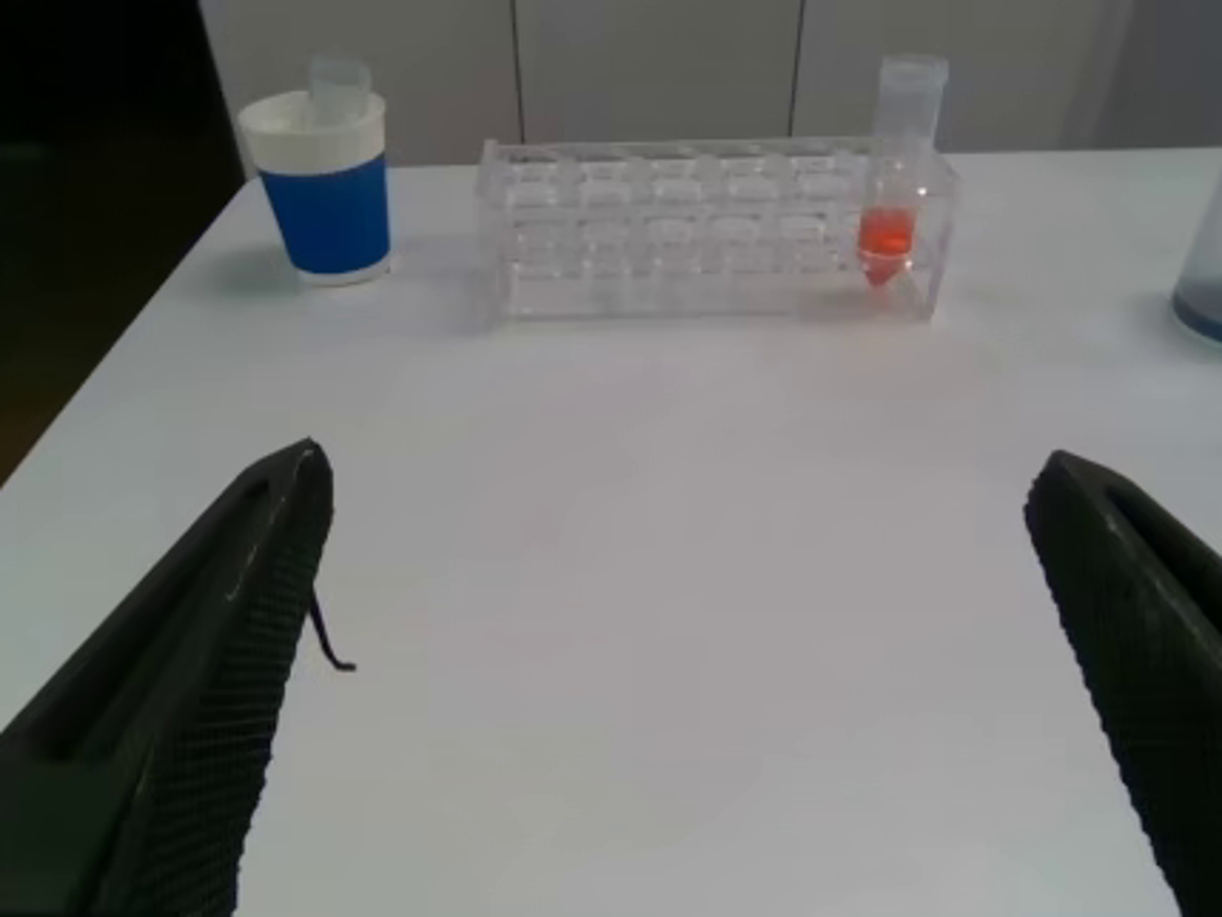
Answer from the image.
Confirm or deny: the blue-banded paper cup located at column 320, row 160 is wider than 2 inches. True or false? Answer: true
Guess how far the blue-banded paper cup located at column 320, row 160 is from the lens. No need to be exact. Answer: approximately 0.48 meters
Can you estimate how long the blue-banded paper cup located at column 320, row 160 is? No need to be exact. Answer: approximately 0.10 meters
